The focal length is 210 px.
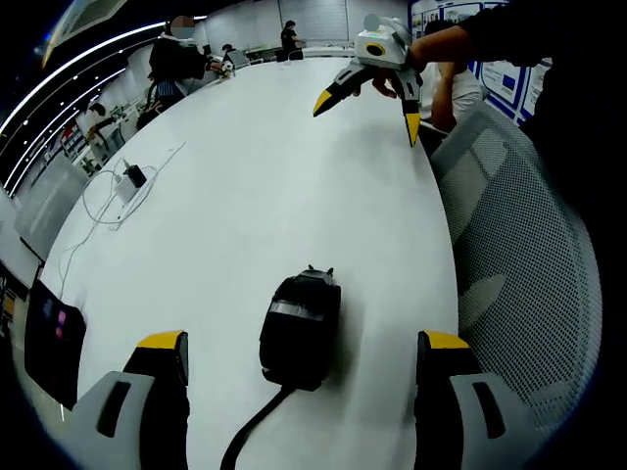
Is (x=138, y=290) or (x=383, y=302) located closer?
(x=383, y=302)

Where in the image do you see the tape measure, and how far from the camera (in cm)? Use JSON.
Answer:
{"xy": [300, 326], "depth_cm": 10.7}

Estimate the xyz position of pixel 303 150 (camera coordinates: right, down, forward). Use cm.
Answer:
(-0.9, -15.8, 34.8)

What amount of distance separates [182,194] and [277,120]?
0.919 ft

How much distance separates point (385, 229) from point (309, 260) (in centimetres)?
10.1

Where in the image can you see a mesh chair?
[529, 284]

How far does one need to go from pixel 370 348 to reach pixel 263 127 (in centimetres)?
47.0

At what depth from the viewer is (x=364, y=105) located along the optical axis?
1.530 ft

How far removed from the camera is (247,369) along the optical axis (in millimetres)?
163

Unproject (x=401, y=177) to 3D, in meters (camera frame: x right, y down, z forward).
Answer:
(0.145, -0.094, 0.290)

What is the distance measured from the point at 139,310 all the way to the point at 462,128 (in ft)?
1.836

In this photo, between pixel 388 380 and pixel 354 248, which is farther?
pixel 354 248

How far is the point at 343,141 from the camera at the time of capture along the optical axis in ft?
1.172

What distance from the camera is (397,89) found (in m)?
0.240

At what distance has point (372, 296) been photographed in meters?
0.196

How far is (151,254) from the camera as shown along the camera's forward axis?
250 millimetres

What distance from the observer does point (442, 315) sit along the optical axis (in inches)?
6.85

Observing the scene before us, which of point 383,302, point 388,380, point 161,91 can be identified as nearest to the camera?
point 388,380

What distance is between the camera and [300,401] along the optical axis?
14.3cm
